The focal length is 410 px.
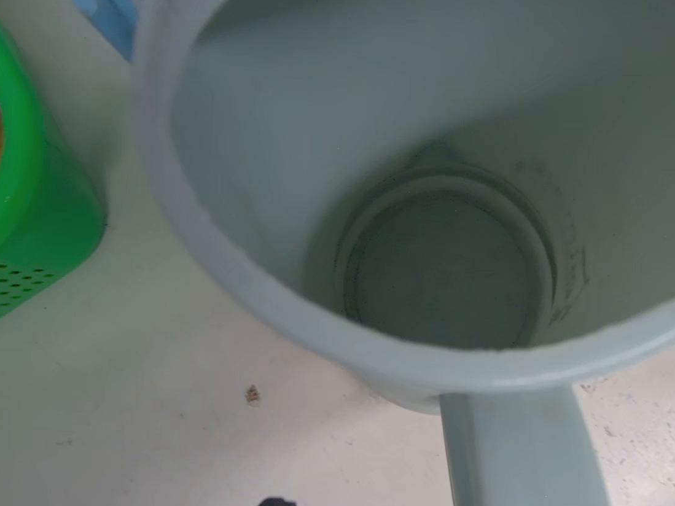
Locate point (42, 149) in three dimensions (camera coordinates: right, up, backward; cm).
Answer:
(-13.8, 4.6, -21.6)

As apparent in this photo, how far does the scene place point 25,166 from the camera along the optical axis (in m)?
0.210

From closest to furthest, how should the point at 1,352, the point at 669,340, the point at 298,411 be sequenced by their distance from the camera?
the point at 669,340
the point at 298,411
the point at 1,352

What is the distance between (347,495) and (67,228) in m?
0.221

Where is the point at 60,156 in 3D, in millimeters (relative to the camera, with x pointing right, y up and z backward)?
(-148, 49, -245)

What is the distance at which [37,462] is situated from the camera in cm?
27.5

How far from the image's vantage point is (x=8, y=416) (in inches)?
11.19

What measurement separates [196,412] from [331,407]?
0.277ft

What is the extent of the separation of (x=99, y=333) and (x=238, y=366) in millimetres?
96

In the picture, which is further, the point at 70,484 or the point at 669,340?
the point at 70,484

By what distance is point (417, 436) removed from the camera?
0.783ft

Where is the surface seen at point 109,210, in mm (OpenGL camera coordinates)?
(-154, 27, -305)

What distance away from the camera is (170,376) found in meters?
0.273

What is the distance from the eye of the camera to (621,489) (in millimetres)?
213

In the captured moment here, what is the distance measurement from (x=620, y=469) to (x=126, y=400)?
0.299 metres

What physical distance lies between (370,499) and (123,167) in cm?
26.4

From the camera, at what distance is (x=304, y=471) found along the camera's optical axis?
24.6 centimetres

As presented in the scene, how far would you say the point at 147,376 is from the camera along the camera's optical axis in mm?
275

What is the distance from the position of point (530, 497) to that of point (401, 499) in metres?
0.203

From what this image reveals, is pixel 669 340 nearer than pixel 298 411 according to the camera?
Yes

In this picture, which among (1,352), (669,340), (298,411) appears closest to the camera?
(669,340)

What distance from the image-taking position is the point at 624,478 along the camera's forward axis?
21.4 cm
